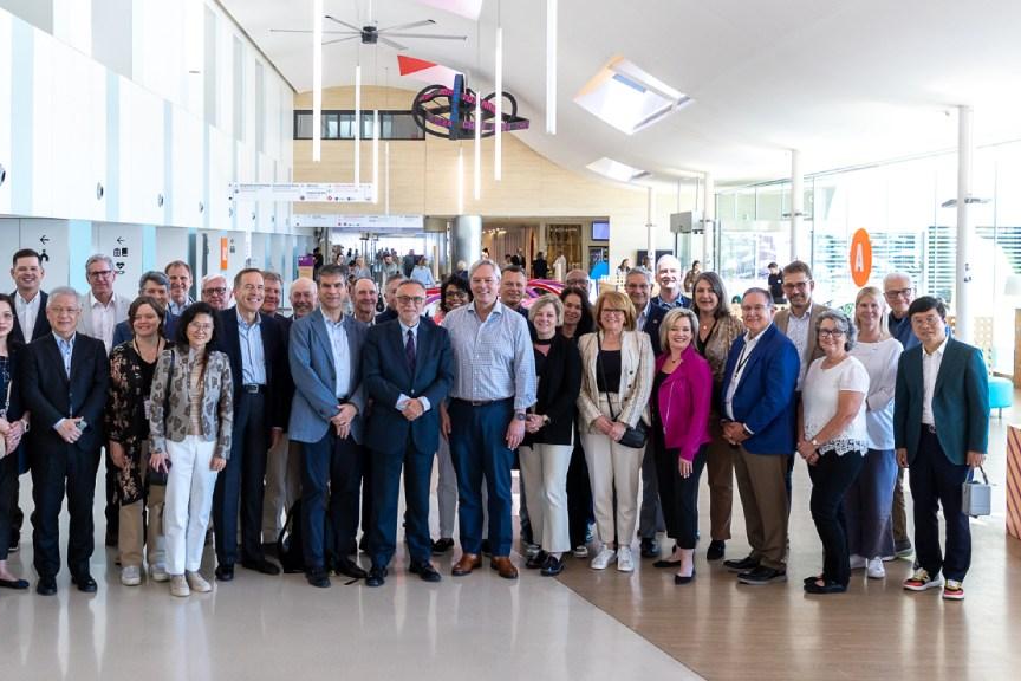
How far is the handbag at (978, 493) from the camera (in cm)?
567.6
